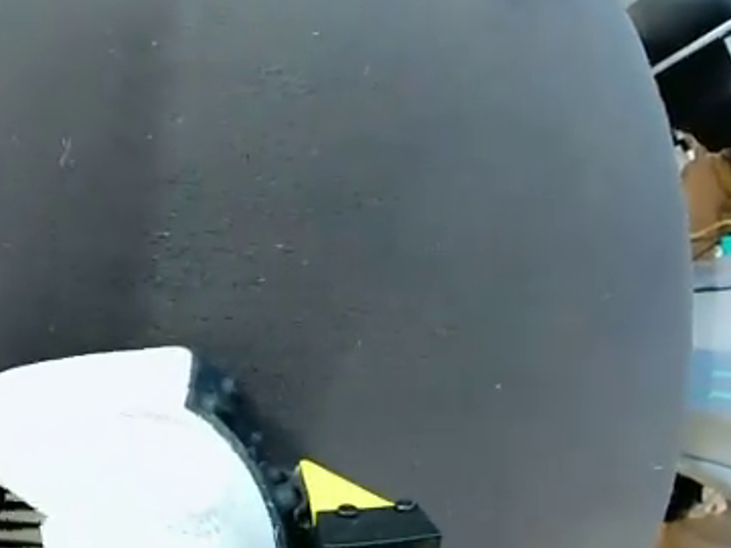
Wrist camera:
**What's the z-distance of the surface at [584, 504] from the camera?**
18.2cm

**I'd like to know how much farther the surface at [572, 160] is than the surface at [381, 243] from where the camera is.**
3.6cm

**Can you estimate how far the surface at [584, 504] is from the surface at [270, 393]?**
17.7cm

**Estimate the distance from the camera to the surface at [418, 346].**
16.2cm

**How far back from the lens is the surface at [270, 393]?**
14.4cm

